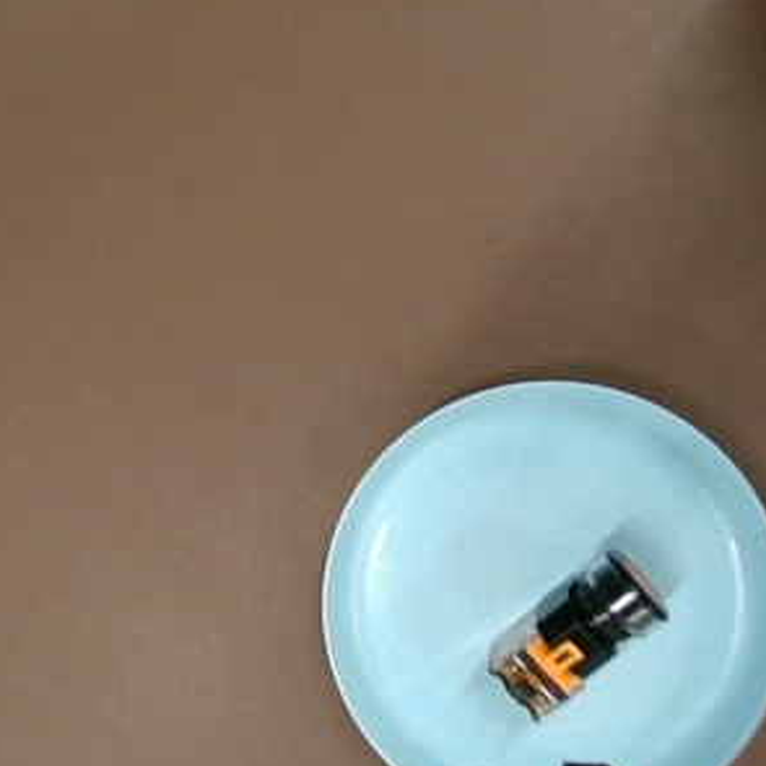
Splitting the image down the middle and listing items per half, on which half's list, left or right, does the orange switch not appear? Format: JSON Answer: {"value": "left"}
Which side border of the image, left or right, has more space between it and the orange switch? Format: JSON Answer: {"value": "left"}
